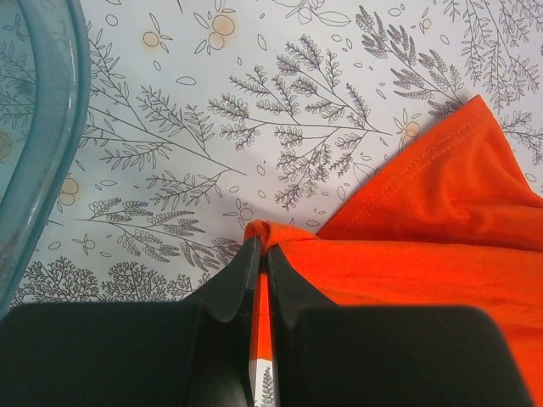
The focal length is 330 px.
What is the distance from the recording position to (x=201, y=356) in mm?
37

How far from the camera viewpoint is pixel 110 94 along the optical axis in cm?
19.0

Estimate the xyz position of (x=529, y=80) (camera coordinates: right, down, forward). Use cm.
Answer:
(18.7, -8.9, 23.2)

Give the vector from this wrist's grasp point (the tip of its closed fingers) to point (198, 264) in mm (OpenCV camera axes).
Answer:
(-42, 20, 65)

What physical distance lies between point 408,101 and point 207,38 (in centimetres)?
13.5

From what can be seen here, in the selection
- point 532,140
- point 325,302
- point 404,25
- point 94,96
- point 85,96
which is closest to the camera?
point 325,302

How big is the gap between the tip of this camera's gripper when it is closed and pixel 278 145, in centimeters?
8.4

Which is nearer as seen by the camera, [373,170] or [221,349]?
[221,349]

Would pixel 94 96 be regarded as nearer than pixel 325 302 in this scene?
No

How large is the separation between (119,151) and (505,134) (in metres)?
0.262

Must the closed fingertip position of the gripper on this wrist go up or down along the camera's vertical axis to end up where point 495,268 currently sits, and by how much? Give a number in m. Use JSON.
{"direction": "down", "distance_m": 0.023}

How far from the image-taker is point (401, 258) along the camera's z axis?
205mm

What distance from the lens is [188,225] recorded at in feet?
0.687

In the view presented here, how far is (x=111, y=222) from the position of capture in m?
0.201

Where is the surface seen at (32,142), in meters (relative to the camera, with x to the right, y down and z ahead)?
(-0.080, -0.022, 0.113)

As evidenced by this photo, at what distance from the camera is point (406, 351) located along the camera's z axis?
31 mm

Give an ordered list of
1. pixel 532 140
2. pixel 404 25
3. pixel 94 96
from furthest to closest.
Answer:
pixel 532 140, pixel 404 25, pixel 94 96

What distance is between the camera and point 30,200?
116 mm

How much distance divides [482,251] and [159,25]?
0.245 metres

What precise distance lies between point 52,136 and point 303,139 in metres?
0.140

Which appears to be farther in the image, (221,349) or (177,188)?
(177,188)

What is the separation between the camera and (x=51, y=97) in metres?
0.112

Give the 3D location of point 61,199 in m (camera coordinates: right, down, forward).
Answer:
(-0.120, -0.004, 0.195)

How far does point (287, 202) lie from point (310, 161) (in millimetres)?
30

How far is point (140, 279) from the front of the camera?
8.26 inches

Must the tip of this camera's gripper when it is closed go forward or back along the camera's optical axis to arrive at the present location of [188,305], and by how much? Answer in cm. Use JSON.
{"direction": "back", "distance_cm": 11.5}

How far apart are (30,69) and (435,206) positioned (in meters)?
0.256
